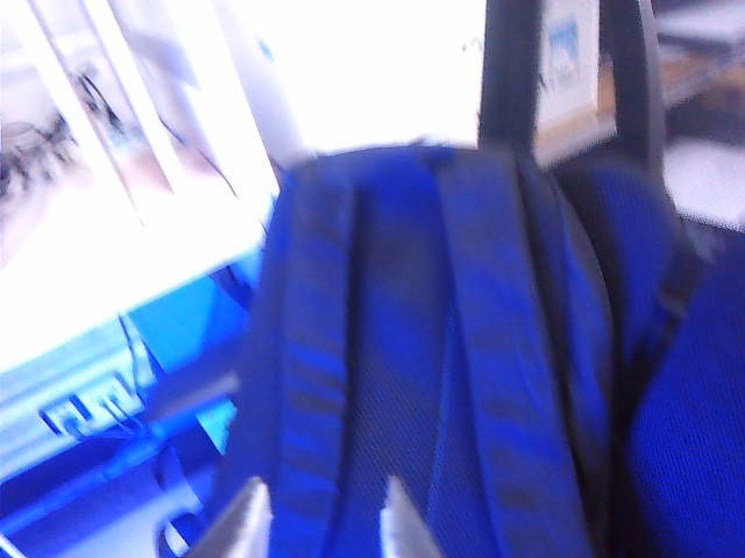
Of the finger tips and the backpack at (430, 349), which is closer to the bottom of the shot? The finger tips are nearer the bottom of the shot than the backpack at (430, 349).
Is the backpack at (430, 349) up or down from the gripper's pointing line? You'd move down.
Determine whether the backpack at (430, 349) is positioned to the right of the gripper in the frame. yes
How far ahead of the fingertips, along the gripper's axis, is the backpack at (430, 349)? It's 25.9 cm.
